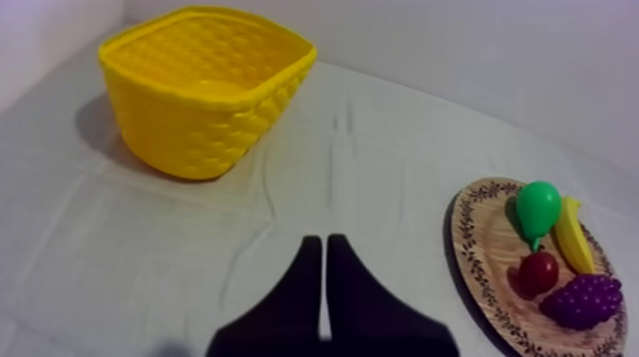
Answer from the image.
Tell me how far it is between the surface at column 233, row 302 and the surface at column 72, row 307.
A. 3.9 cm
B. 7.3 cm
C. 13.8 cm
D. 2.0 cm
C
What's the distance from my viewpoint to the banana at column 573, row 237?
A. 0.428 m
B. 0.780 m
A
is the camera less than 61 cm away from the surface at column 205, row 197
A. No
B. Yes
B
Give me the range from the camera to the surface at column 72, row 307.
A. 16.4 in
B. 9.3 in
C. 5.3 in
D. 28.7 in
B
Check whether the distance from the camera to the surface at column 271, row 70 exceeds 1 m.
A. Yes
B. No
B
